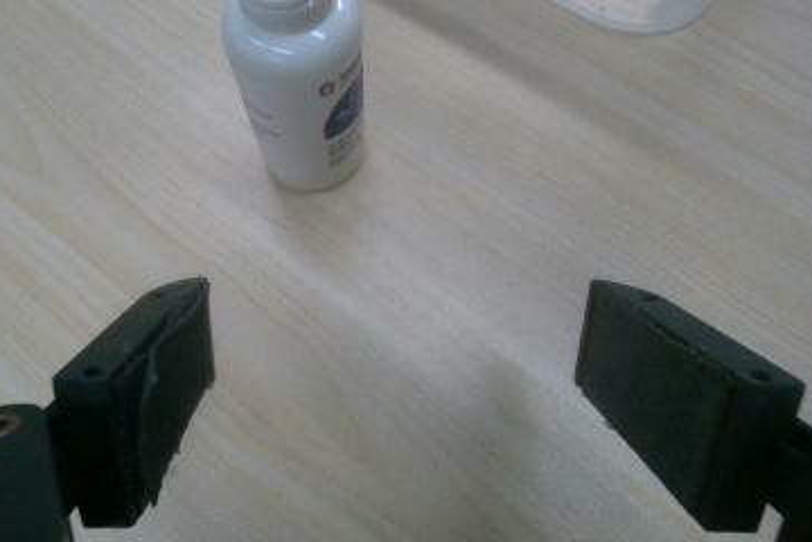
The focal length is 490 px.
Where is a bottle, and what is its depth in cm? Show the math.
Pixel: (296, 95)
Endpoints: (242, 95), (362, 95)
Span in pixels = 362 - 242 = 120 px
True span ~ 2.8 cm
Depth = focal length * true span / span in pixels = 490 * 2.8 / 120 = 11.4 cm
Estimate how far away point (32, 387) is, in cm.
12.7
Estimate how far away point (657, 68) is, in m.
0.156
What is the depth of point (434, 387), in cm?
12.3
